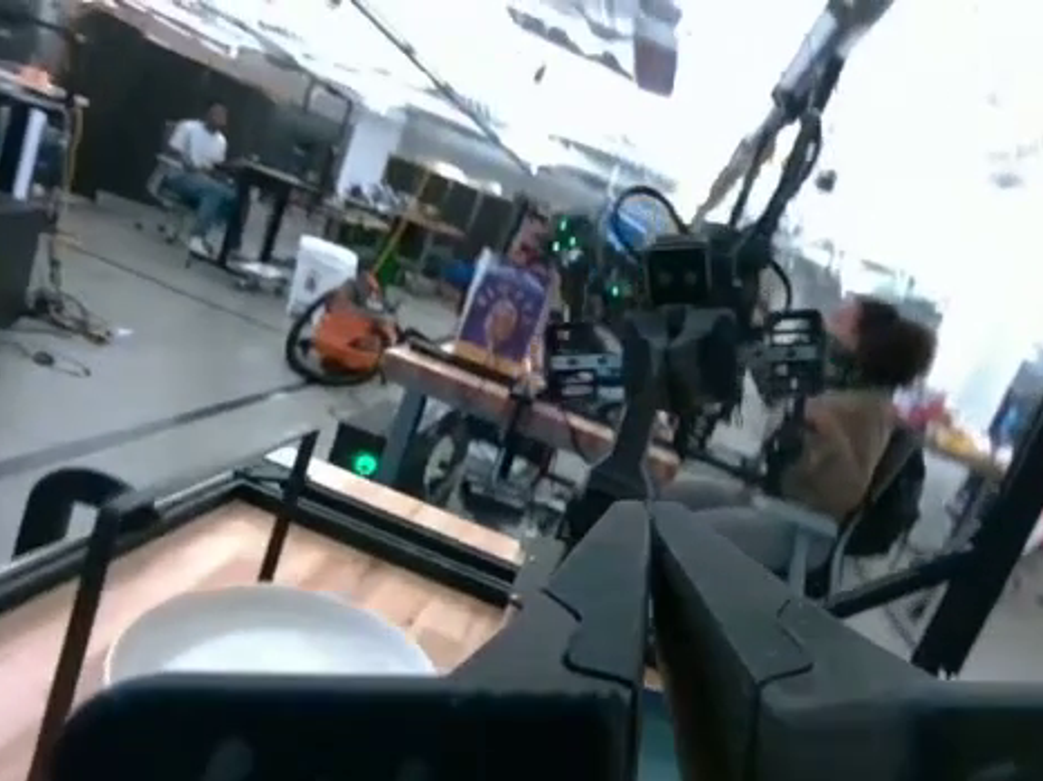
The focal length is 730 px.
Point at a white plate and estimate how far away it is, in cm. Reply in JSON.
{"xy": [258, 627], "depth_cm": 47.0}
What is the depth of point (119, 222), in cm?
515.1
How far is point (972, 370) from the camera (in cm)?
424.5
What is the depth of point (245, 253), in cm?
486.6
